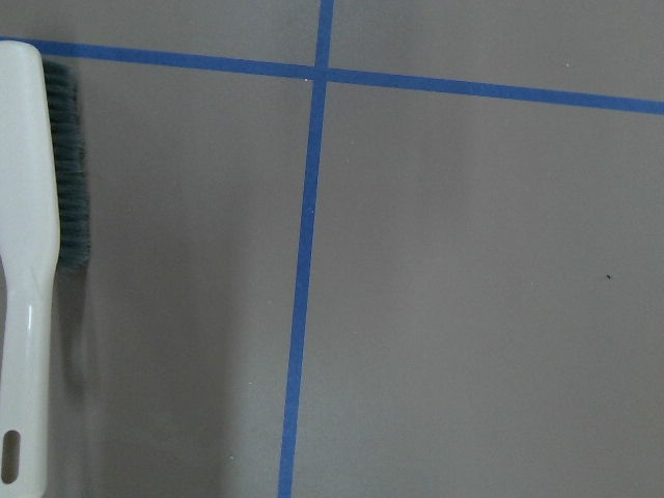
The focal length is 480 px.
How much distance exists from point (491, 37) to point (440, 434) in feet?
0.98

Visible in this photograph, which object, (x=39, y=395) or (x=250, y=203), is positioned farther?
(x=250, y=203)

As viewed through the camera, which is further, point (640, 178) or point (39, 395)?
point (640, 178)

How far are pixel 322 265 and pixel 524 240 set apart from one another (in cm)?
15.4

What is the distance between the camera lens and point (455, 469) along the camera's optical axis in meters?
0.36

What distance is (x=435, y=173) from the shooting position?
35.9 centimetres

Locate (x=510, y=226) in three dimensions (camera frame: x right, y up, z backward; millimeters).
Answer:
(134, 16, -362)

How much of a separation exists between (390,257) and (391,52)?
153mm

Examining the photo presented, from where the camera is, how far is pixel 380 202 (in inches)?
14.06

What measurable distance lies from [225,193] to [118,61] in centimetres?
12.2

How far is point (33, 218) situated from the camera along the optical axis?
0.968 ft

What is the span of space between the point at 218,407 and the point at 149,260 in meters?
0.12

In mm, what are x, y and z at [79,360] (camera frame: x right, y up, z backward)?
(-184, -82, -347)

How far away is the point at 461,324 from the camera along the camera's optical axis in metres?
0.36

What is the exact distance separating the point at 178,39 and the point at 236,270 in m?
0.17

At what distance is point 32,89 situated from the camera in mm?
299

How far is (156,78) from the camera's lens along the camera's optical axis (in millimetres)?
349

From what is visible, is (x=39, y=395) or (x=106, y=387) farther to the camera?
(x=106, y=387)

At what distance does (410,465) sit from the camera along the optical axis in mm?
359

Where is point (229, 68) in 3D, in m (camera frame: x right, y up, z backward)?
(-0.076, 0.130, -0.351)

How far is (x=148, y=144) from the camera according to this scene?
1.145ft
